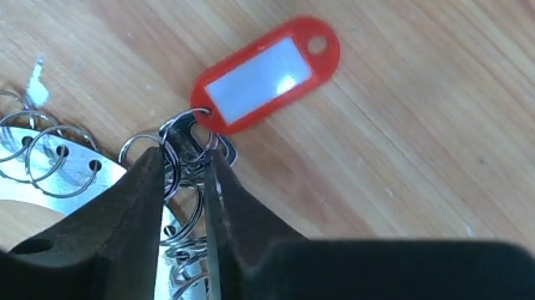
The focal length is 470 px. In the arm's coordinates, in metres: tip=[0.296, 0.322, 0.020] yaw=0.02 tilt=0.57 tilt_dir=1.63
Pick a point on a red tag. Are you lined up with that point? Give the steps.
Red tag: pixel (265, 74)
Spot straight below the gripper: (183, 156)
Offset right in the image ≈ 0.026 m
Offset up in the image ≈ 0.027 m
Image right, in the arm's axes = (cos(yaw), sin(yaw)) = (cos(0.02), sin(0.02)) = (1.000, 0.020)
Image up, in the arm's axes = (-sin(yaw), cos(yaw)) = (-0.020, 1.000)
Move = offset right × image right + offset up × image up = 0.026 × (1.000, 0.020) + 0.027 × (-0.020, 1.000) = (0.025, 0.028) m
Target = tip + move = (0.296, 0.322) + (0.025, 0.028) = (0.321, 0.350) m
Distance to move = √(0.025² + 0.028²) = 0.038 m
Lined up (within 0.02 m)? 0.038 ≥ 0.02, so no
